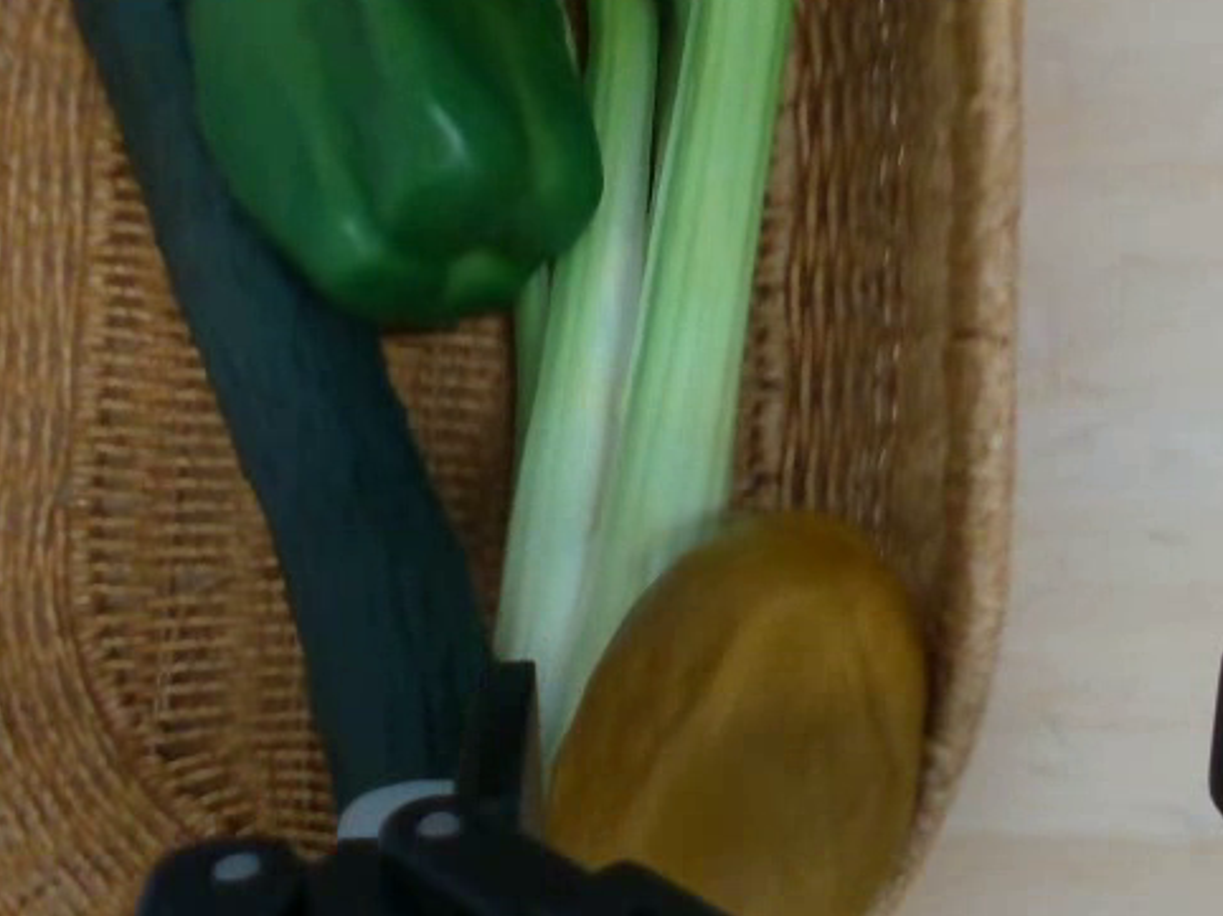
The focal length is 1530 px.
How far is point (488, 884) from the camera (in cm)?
12.3
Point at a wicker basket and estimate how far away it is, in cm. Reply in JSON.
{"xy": [54, 658], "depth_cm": 35.6}
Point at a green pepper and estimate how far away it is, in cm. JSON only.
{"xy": [394, 105], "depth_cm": 28.6}
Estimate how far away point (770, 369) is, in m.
0.343
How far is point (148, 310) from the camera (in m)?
0.365
